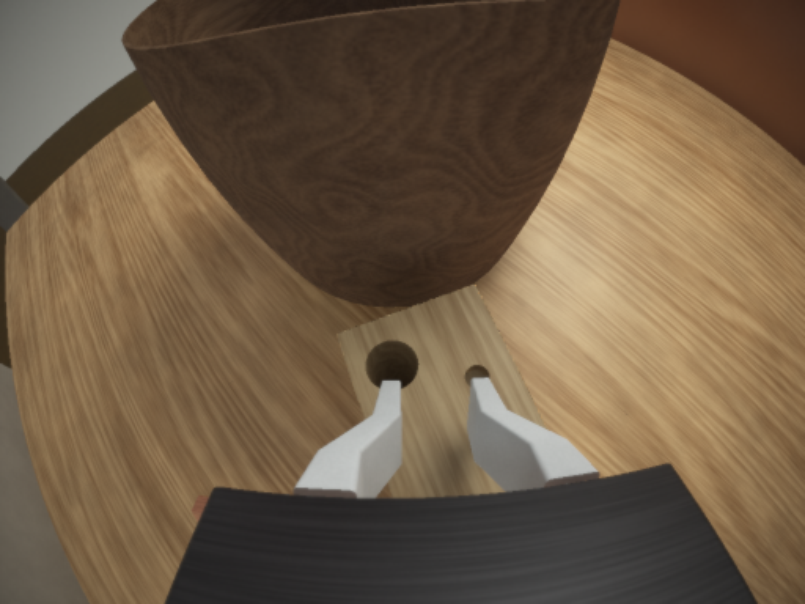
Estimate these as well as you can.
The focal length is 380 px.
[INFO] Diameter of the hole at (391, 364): 2.0 cm
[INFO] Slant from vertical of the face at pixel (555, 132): 5°
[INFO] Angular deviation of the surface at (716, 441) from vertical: 90°
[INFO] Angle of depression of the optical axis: 62°
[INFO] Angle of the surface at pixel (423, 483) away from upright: 90°
